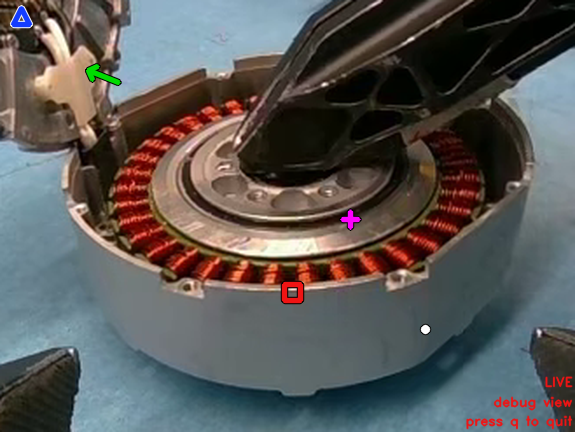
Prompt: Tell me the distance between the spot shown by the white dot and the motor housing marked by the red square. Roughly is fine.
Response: About 3 centimeters, straight-line.

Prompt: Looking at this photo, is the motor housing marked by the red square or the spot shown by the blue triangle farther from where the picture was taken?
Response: The spot shown by the blue triangle is the more distant one.

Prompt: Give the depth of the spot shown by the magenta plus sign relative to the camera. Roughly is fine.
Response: Maybe 13 centimeters.

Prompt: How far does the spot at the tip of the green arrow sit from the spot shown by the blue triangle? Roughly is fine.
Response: 2 centimeters or so.

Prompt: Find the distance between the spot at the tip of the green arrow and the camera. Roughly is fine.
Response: 16 centimeters from the camera.

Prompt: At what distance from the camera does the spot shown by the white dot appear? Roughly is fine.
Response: Maybe 12 centimeters.

